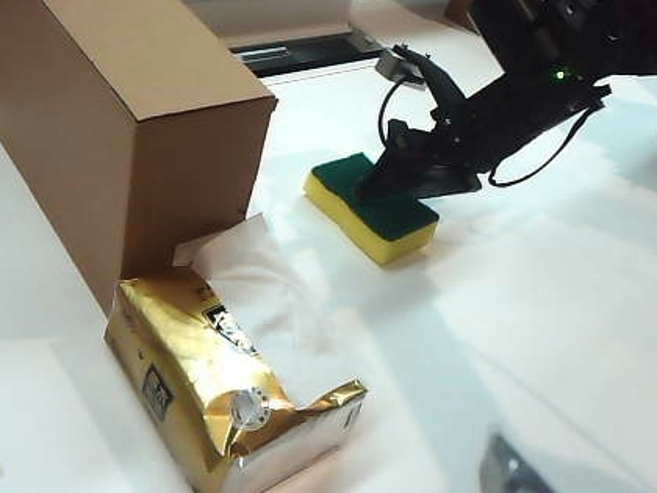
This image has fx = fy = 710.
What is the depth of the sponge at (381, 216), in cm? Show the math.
Actual size ≈ 11.0 cm
Opposite edges: (322, 164), (418, 248)
Size in pixels = √((418 − 322)² + (248 − 164)²) = 128 px
Depth = focal length × actual size ÷ size in pixels = 710 × 11.0 ÷ 128 = 61.0 cm
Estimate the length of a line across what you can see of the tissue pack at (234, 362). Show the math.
Actual size ≈ 13.7 cm
Opposite edges: (180, 268), (296, 470)
Size in pixels = √((296 − 180)² + (470 − 268)²) = 233 px
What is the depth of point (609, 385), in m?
0.550
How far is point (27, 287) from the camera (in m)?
0.481
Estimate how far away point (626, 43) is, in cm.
46.9
